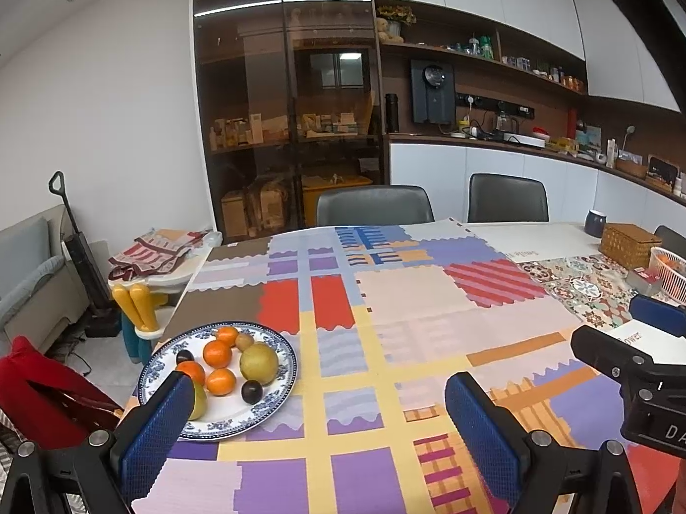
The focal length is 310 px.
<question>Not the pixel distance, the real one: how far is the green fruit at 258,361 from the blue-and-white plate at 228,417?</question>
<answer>75 mm.</answer>
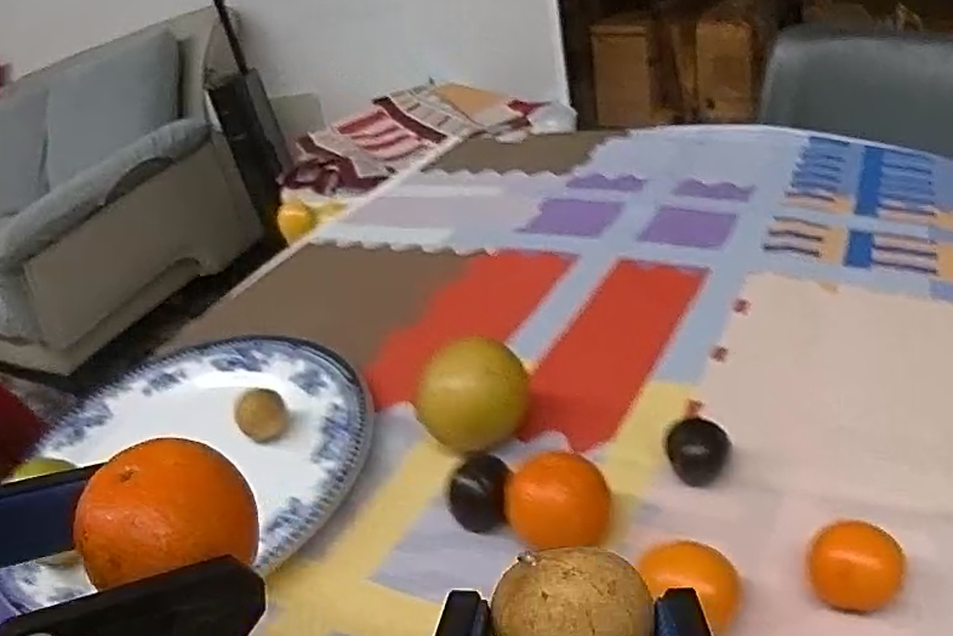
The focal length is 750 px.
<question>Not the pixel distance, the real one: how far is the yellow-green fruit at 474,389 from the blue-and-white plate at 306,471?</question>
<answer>89 mm.</answer>
